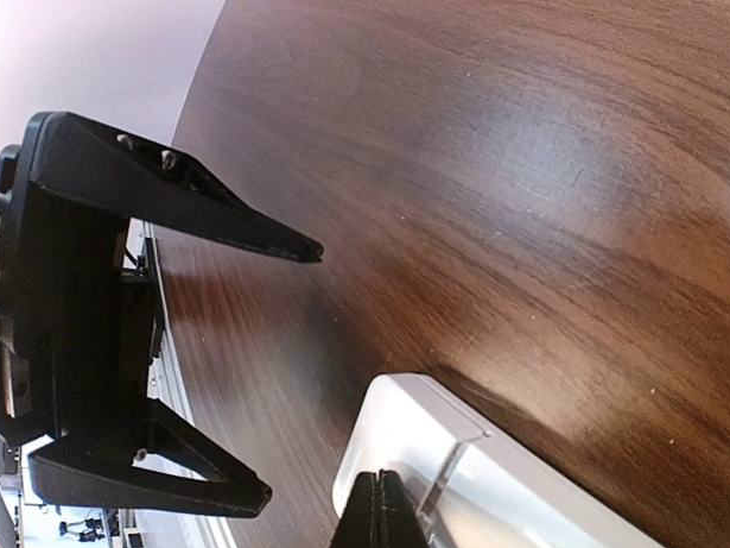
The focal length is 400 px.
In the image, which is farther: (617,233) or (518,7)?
(518,7)

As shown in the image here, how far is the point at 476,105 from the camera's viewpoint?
0.110m

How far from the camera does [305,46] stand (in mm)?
207

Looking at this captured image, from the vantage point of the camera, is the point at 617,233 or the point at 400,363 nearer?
the point at 617,233

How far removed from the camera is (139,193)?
0.083 metres

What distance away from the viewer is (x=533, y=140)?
0.095 m

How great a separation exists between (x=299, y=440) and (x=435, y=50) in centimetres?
16.4

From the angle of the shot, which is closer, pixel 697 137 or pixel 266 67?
pixel 697 137

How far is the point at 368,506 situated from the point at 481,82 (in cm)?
11.6

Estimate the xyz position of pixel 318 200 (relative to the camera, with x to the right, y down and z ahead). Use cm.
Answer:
(-2.0, -3.2, 17.2)

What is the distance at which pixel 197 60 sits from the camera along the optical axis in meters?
0.485

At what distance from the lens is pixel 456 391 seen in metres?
0.106

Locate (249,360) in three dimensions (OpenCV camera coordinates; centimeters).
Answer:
(-6.3, 4.7, 21.0)

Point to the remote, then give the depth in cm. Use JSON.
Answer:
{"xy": [461, 467], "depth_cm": 8.2}

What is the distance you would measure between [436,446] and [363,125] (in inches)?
4.72

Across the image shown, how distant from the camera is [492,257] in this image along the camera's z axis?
0.102 meters

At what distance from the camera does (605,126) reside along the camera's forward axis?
79mm

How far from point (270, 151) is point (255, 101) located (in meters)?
0.061
